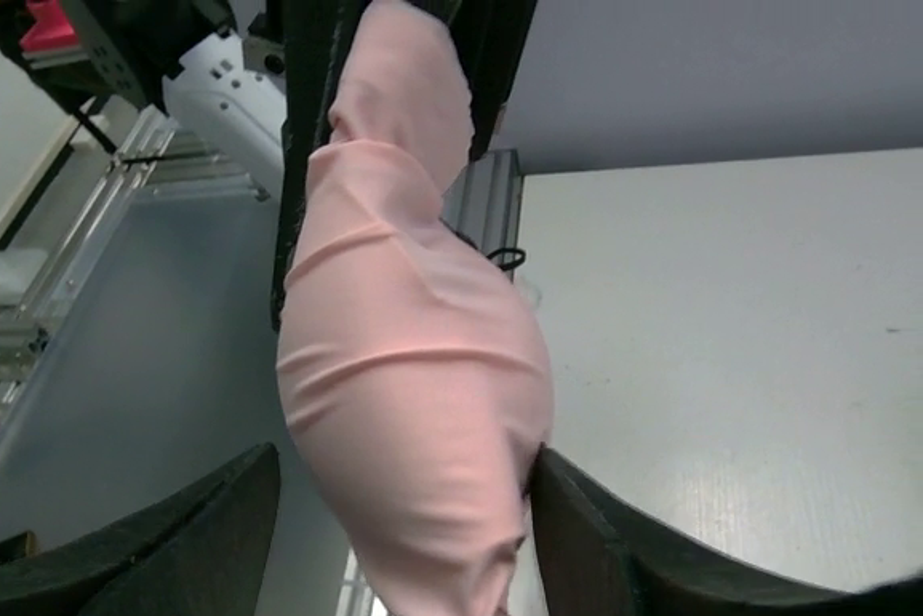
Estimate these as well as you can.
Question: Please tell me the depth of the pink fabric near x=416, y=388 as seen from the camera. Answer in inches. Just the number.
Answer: 4.5

